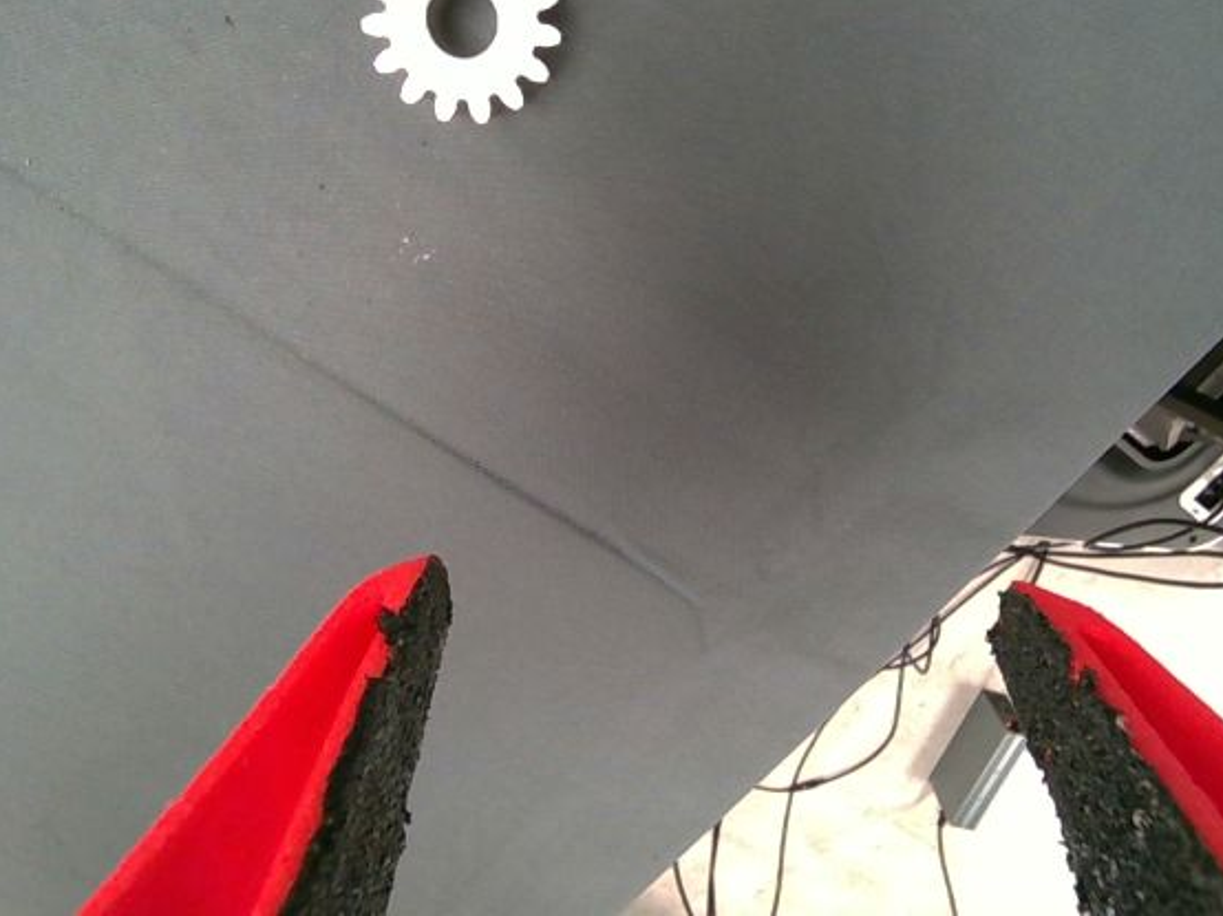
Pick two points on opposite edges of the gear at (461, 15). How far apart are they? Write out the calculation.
Real size ≈ 3.4 cm
Opposite edges: (376, 11), (542, 20)
Apparent size = √((542 - 376)² + (20 - 11)²) = 166 px
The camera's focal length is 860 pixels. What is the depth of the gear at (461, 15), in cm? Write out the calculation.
Distance = focal length × real size / apparent size = 860 × 3.4 / 166 = 17.6 cm
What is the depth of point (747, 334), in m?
0.23
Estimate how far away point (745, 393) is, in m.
0.24
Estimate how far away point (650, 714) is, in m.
0.28
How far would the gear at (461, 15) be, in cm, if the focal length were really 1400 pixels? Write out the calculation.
Distance = focal length × real size / apparent size = 1400 × 3.4 / 166 = 28.7 cm
